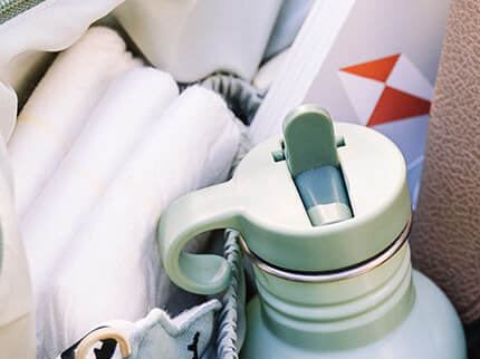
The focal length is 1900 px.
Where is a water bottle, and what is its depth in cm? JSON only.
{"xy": [320, 251], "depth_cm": 54.7}
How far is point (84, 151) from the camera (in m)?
0.611
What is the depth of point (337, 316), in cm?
56.4
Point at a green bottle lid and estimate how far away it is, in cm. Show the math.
Pixel: (297, 203)
Opposite edges: (163, 249), (406, 165)
Size in pixels = √((406 − 163)² + (249 − 165)²) = 257 px
Actual size ≈ 7.6 cm
Distance from the camera = focal length × actual size / size in pixels = 1900 × 7.6 / 257 = 56.2 cm
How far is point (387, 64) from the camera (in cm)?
67.1
